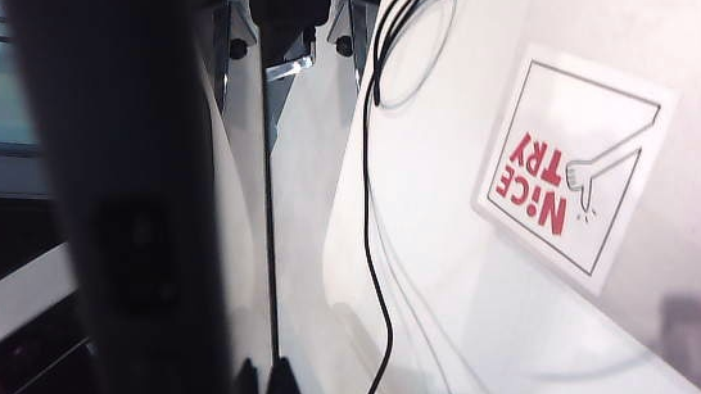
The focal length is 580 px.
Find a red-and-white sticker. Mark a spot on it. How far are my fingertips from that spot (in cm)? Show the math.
Where the fingertips would meet: at (246, 385), depth ~ 9.6 cm
Red-and-white sticker: at (580, 135), depth ~ 26.1 cm
Forward = object depth - fingertip depth = 26.1 - 9.6 = 16.5 cm
Right of the fingertips ~ 13.3 cm
Down from the fingertips ~ -4.7 cm
Straight-line distance = sqrt(forward**2 + right**2 + down**2) = sqrt(16.5**2 + 13.3**2 + (-4.7)**2) = 21.7 cm
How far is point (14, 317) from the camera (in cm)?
17.5
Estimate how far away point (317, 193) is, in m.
2.01
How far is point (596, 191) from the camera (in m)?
0.25
